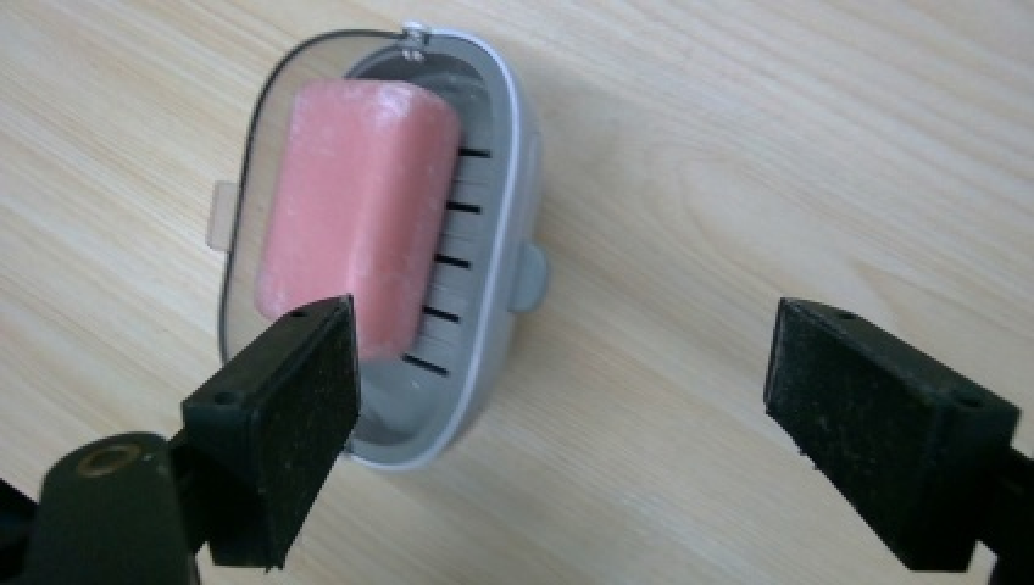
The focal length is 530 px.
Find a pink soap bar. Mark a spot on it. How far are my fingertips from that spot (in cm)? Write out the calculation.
Where the fingertips would meet: pixel (558, 323), depth ≈ 11.2 cm
Pink soap bar: pixel (354, 227), depth ≈ 15.0 cm
Ahead = object depth - fingertip depth = 15.0 - 11.2 = 3.8 cm
Right of the fingertips ≈ -5.4 cm
Down from the fingertips ≈ -2.5 cm
Total distance = √(ahead² + right² + down²) = √(3.8² + (-5.4)² + (-2.5)²) = 7.1 cm
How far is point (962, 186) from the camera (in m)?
0.18
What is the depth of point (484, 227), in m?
0.15
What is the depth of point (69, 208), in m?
0.23
